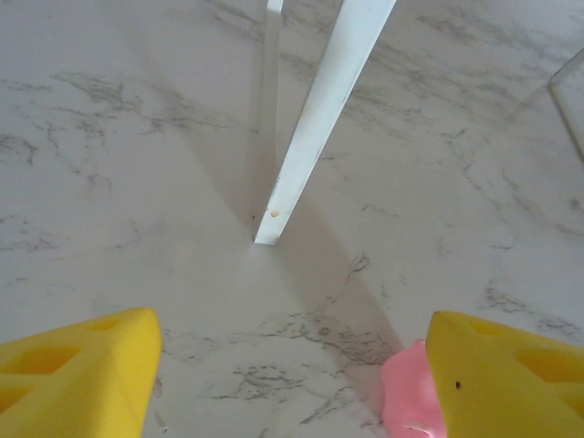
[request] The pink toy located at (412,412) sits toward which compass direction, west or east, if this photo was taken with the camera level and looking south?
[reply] west
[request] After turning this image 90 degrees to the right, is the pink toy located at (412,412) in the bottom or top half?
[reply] bottom
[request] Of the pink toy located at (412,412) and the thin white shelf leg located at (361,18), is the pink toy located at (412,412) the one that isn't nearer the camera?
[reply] yes
